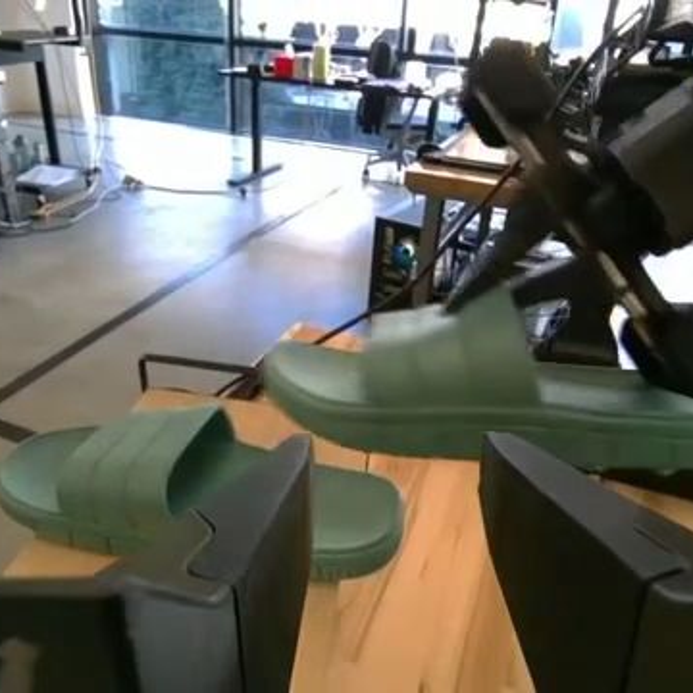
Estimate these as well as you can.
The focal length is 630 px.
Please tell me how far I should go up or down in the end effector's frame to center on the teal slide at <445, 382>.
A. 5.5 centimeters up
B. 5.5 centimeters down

B.

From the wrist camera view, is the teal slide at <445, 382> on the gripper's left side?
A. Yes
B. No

B.

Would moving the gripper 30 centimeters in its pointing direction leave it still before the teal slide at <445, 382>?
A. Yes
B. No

B.

